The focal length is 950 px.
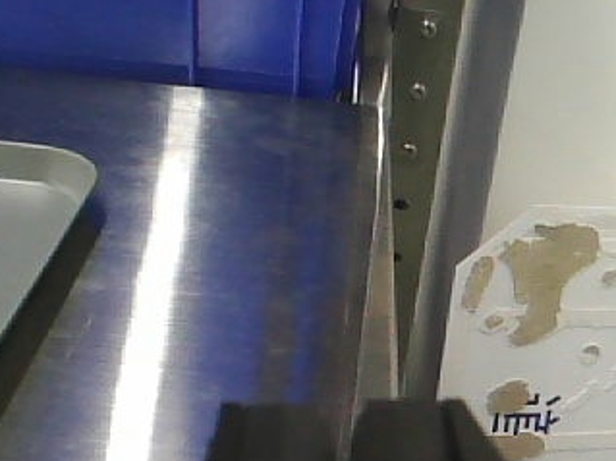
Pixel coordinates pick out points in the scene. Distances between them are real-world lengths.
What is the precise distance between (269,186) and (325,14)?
0.150 metres

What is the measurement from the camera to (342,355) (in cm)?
35.7

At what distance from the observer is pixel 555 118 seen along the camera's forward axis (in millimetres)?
810

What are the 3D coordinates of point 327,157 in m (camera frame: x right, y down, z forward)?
(0.010, -0.040, 0.513)

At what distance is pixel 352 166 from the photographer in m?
0.503

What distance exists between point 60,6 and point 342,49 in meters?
0.173

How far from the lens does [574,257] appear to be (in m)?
0.860

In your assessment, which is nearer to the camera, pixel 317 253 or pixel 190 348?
pixel 190 348

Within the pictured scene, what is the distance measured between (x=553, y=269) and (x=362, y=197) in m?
0.440

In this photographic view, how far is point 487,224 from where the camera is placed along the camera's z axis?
0.858 meters

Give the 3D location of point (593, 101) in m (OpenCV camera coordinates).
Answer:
(0.241, -0.109, 0.802)

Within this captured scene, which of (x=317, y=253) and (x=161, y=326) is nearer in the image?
(x=161, y=326)

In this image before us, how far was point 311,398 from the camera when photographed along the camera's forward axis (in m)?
0.335

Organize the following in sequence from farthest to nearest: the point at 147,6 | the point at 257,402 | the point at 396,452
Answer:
1. the point at 147,6
2. the point at 257,402
3. the point at 396,452

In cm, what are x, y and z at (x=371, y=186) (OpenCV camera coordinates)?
(3.2, -2.3, 48.4)

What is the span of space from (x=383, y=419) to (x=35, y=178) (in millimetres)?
366

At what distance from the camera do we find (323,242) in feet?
1.419

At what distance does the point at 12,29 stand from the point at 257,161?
0.656ft

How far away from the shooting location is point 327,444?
108mm

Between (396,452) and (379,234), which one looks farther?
(379,234)

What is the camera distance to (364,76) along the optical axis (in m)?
0.641

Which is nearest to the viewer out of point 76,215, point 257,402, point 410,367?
point 257,402

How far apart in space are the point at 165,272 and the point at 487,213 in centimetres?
50.2
